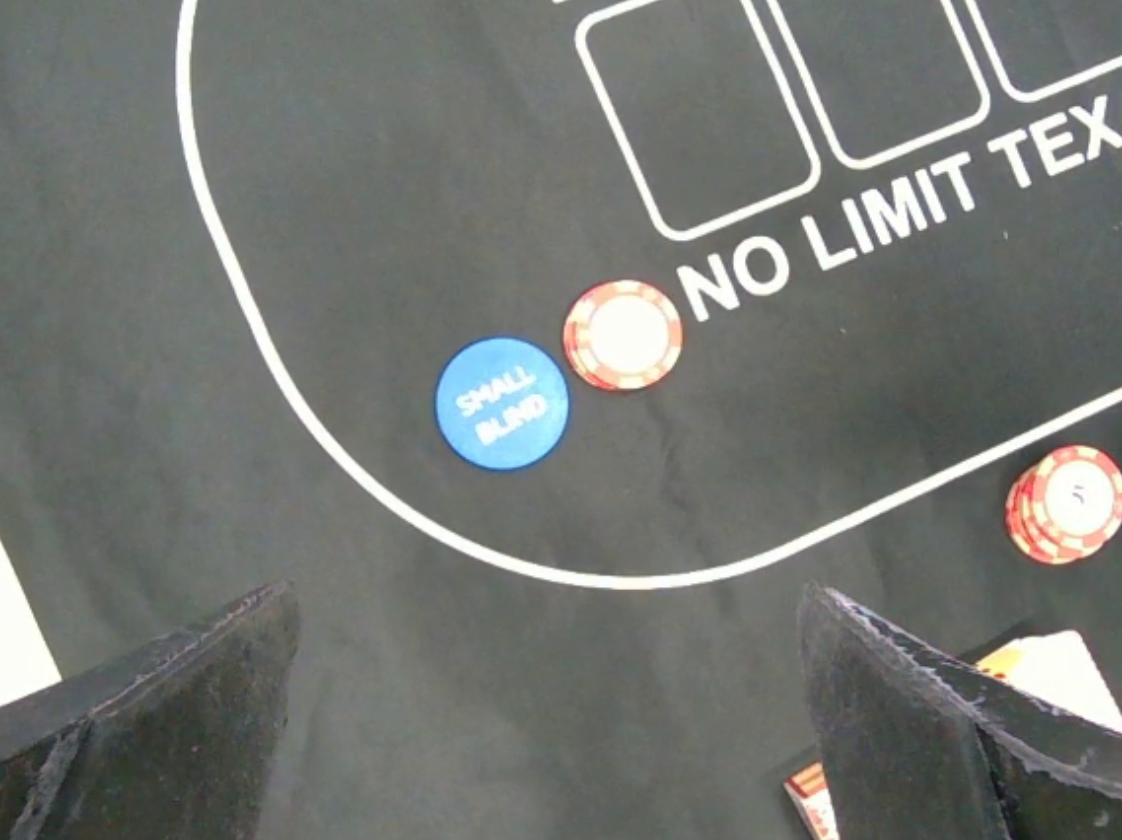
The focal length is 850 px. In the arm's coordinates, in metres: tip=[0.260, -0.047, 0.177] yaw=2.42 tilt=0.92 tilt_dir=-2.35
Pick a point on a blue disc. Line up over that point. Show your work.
Blue disc: pixel (501, 393)
Spot straight below the gripper: (529, 564)
Offset right in the picture ≈ -0.011 m
Offset up in the picture ≈ 0.062 m
Picture right, in the arm's axes = (cos(yaw), sin(yaw)) = (cos(2.42), sin(2.42)) = (-0.751, 0.661)
Picture up, in the arm's axes = (-sin(yaw), cos(yaw)) = (-0.661, -0.751)
Move = offset right · picture right + offset up · picture up = -0.011 · (-0.751, 0.661) + 0.062 · (-0.661, -0.751) = (-0.033, -0.054) m
New position = tip + move = (0.260, -0.047) + (-0.033, -0.054) = (0.227, -0.101) m
Distance to move = √((-0.033)² + (-0.054)²) = 0.063 m
Lined up to begin with (within 0.02 m)? 0.063 ≥ 0.02, so no
